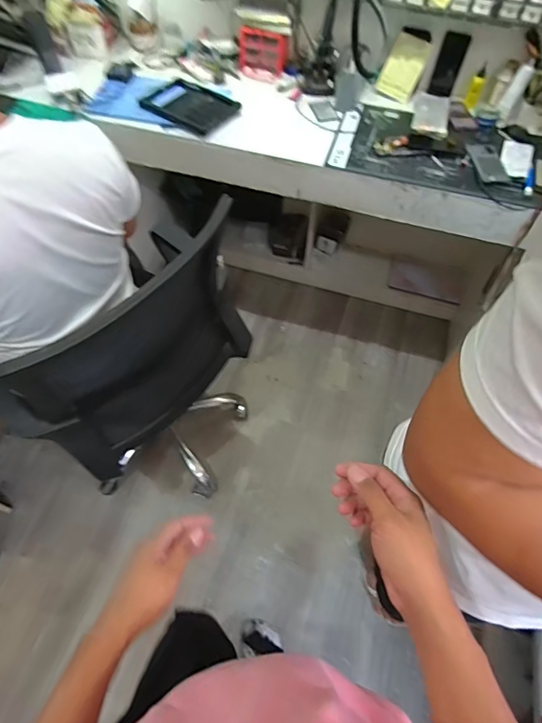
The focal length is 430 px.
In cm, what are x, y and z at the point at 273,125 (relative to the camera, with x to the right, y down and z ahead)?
(0.7, -64.5, 117.8)

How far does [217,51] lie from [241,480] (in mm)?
1337

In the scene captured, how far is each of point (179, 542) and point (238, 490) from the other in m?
0.956

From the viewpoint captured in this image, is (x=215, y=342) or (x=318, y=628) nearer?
(x=215, y=342)

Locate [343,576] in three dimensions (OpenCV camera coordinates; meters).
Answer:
(0.215, 0.645, 1.291)

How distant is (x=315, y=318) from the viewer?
5.833 ft

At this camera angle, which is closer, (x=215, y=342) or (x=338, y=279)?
(x=215, y=342)

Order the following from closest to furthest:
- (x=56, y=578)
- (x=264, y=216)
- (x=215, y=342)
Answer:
1. (x=215, y=342)
2. (x=56, y=578)
3. (x=264, y=216)

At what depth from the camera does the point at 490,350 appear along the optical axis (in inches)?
12.70

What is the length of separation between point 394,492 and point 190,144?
3.456ft

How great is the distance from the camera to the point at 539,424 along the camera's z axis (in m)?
0.298

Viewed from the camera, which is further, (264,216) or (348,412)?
(264,216)

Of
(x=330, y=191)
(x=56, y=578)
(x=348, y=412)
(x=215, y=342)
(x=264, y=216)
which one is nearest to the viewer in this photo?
(x=215, y=342)

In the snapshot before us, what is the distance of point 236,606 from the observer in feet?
4.176

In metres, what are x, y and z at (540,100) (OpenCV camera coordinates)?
(0.707, -0.683, 1.131)

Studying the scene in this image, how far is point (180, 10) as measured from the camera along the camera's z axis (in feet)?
4.284

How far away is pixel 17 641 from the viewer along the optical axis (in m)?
1.212

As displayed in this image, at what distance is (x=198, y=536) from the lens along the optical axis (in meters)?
0.532

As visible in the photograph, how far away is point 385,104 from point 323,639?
5.055ft

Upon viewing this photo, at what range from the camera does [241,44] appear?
1259 millimetres

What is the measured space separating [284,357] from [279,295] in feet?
1.008

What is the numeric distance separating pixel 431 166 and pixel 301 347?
81.9 cm

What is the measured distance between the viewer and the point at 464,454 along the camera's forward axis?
1.175 ft
